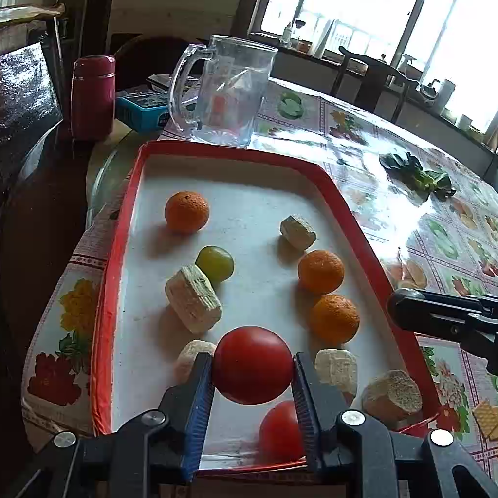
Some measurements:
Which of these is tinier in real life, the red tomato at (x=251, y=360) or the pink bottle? The red tomato.
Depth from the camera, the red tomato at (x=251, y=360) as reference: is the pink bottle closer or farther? Farther.
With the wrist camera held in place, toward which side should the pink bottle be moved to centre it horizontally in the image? Right.
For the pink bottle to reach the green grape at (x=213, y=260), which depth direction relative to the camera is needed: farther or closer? Closer.
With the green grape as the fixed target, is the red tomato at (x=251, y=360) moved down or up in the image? Up.
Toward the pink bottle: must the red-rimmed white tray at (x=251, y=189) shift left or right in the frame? Left.
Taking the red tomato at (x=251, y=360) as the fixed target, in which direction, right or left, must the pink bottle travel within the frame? Right.
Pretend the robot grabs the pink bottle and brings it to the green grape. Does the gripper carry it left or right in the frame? Right.
